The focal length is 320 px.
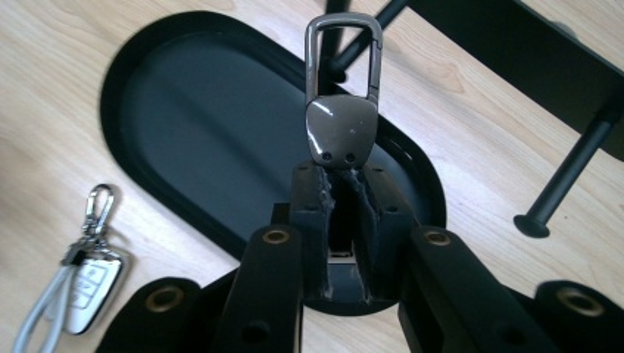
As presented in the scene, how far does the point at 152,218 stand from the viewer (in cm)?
26.7

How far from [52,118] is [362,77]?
272 millimetres

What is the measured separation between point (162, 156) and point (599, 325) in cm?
28.2

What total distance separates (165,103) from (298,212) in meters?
0.242

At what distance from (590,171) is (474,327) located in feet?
1.084

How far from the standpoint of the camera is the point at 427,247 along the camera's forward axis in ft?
0.229

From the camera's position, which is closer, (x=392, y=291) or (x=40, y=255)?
(x=392, y=291)

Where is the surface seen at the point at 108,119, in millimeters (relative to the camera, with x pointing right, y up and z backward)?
(-162, 45, -253)

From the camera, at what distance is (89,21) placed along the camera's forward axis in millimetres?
282

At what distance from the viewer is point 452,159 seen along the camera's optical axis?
0.927ft

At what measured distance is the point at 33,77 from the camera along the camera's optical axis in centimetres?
27.6

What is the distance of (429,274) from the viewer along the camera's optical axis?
0.063m

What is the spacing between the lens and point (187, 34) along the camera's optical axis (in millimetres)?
278

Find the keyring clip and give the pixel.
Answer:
(342, 111)

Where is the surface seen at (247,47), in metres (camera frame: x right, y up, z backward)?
(-0.056, 0.113, -0.281)

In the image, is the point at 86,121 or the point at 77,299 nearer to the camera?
the point at 77,299

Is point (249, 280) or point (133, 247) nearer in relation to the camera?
point (249, 280)

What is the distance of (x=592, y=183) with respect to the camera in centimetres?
28.5
